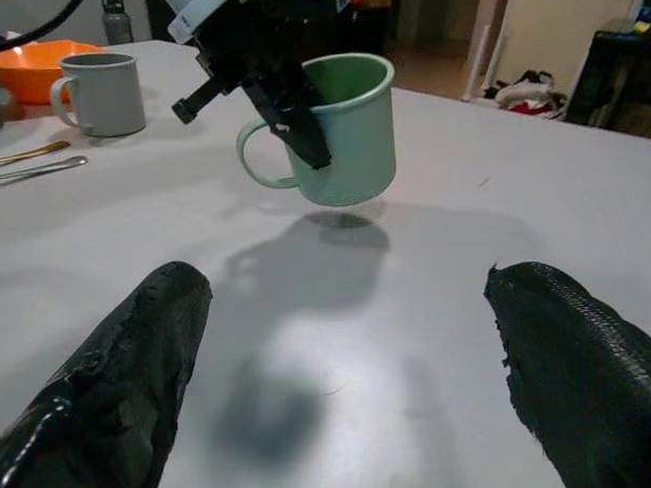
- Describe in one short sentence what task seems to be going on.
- A robot gripper is holding a green mug just above a white table.
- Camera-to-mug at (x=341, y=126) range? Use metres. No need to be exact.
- From the lens, the mug at (x=341, y=126) is about 0.26 metres away.
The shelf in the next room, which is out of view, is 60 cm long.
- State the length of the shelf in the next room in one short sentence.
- The shelf in the next room is 60 cm long.
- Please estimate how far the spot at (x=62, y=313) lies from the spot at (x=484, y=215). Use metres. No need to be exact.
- The estimated distance from the spot at (x=484, y=215) to the spot at (x=62, y=313) is 0.33 metres.
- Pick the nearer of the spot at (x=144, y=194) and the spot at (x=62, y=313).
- Out of the spot at (x=144, y=194) and the spot at (x=62, y=313), closest to the camera is the spot at (x=62, y=313).
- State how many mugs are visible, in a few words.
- Two mugs
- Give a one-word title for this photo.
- Robotics
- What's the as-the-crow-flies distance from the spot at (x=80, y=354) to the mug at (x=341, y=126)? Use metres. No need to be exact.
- The estimated distance from the mug at (x=341, y=126) to the spot at (x=80, y=354) is 0.22 metres.
